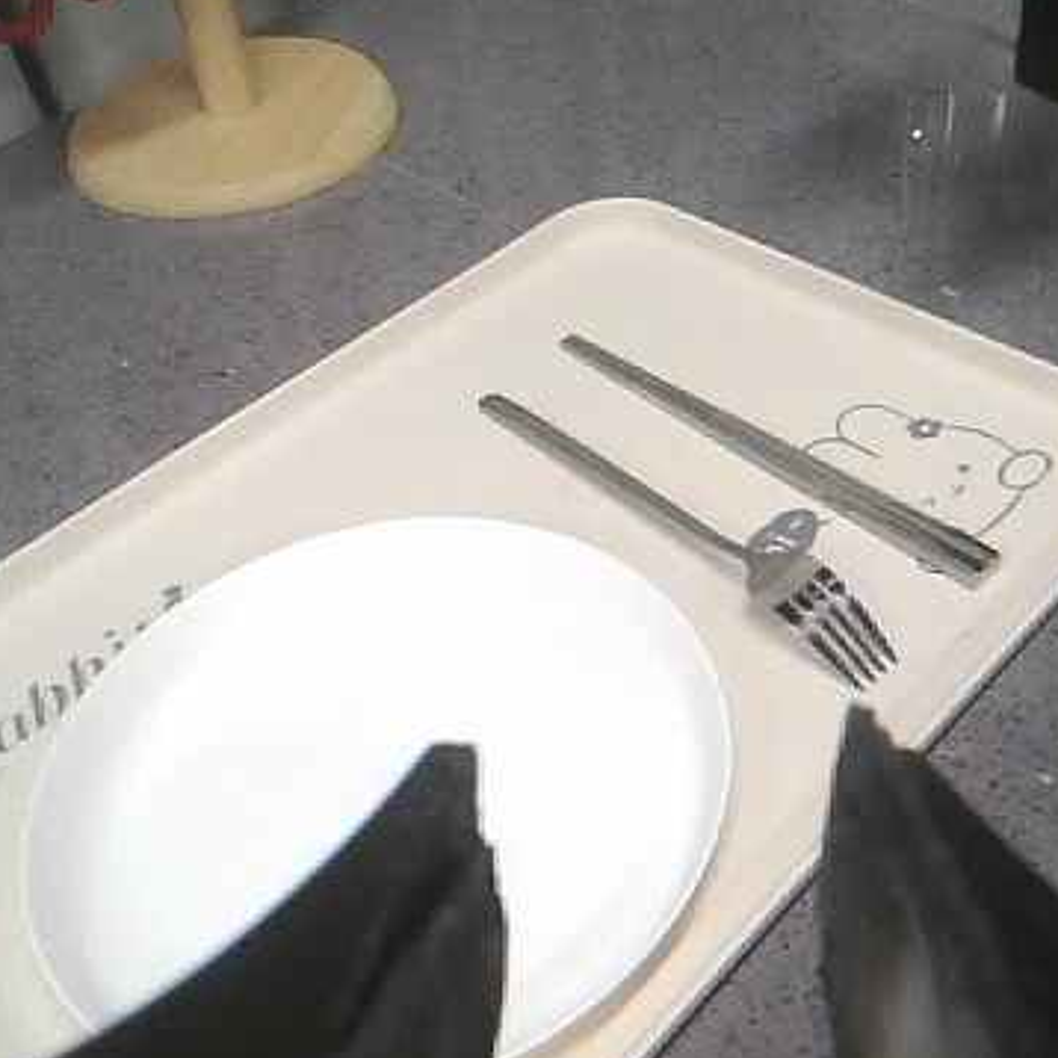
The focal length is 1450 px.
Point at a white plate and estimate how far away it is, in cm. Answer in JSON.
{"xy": [246, 734], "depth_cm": 41.1}
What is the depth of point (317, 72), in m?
0.70
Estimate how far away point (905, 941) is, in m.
0.10
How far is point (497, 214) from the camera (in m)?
0.62
